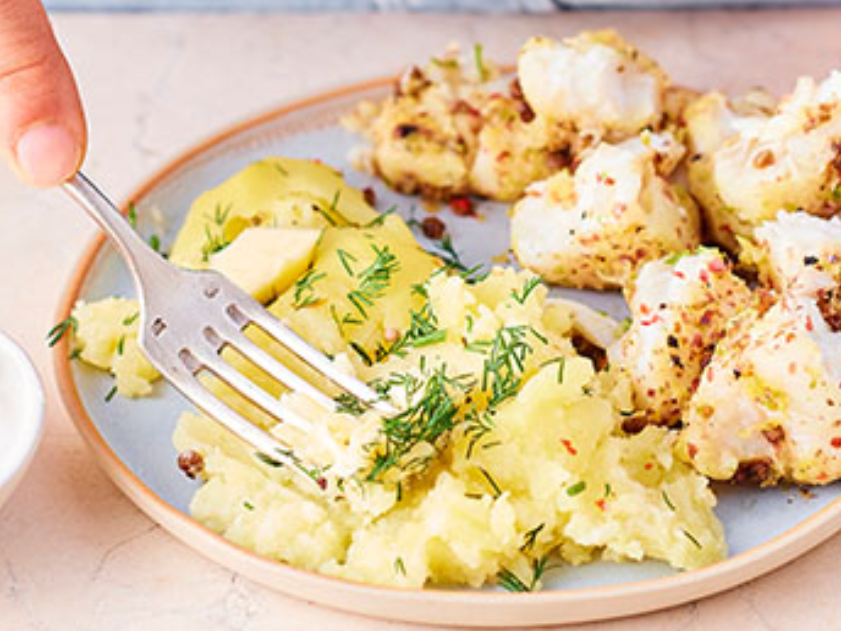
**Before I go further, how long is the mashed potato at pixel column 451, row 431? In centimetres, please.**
15.3 centimetres

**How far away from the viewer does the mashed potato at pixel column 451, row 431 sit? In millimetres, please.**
566 millimetres

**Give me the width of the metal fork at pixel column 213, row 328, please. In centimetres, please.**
2.8 centimetres

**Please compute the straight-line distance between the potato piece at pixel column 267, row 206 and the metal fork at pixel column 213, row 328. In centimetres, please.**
6.2 centimetres

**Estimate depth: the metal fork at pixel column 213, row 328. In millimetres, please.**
603 millimetres

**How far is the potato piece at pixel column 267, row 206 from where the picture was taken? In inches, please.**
25.9 inches

